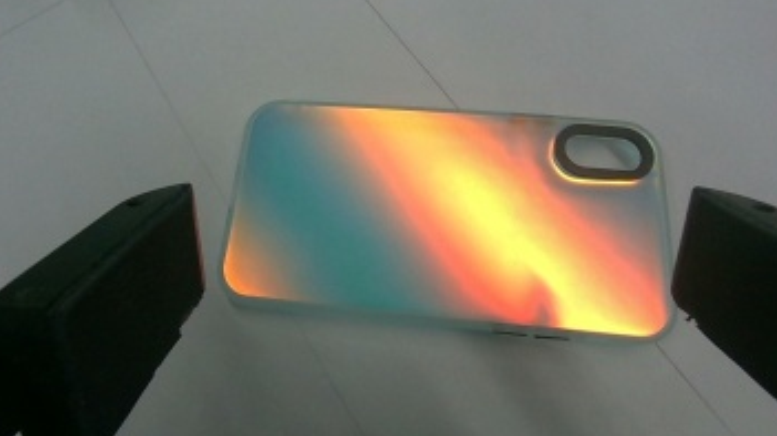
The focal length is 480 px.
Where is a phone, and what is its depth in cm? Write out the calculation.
Location: (439, 215)
Edge pixels: (234, 202), (666, 235)
Span in pixels = √((666 - 234)² + (235 - 202)²) = 433 px
True span ≈ 14.6 cm
Distance = focal length × true span / span in pixels = 480 × 14.6 / 433 = 16.2 cm
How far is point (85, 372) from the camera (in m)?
0.060
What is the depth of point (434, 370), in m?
0.155
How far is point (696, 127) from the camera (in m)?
0.174
